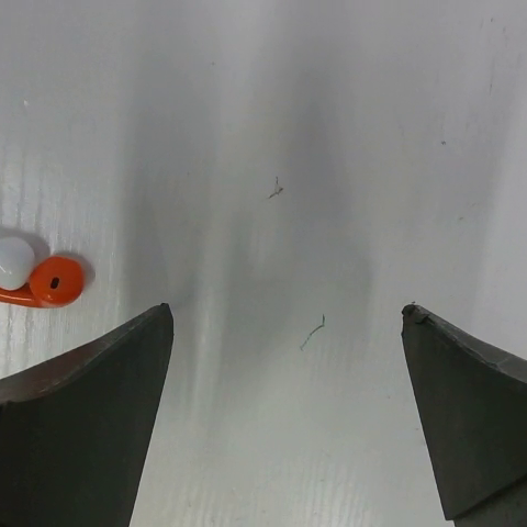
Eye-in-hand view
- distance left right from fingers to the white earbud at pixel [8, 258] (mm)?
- 90 millimetres to the left
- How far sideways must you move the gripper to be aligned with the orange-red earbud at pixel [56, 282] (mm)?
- 74 millimetres to the left
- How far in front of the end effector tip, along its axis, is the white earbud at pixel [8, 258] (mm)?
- approx. 7 millimetres
